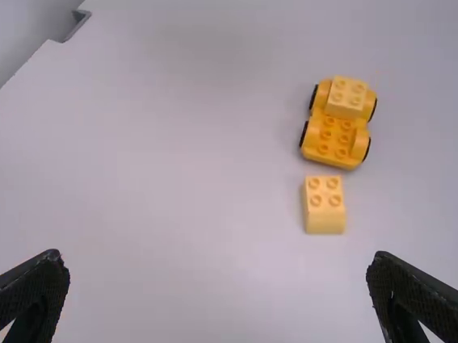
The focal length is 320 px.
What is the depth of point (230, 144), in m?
0.327
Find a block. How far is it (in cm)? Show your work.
Location: (321, 191)
Endpoints: (323, 176), (323, 233)
Size in pixels = 233 - 176 = 57 px
True size ≈ 5.0 cm
Depth = focal length · true size / size in pixels = 320 · 5.0 / 57 = 28.1 cm
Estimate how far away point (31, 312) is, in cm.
8.2
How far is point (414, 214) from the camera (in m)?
0.279
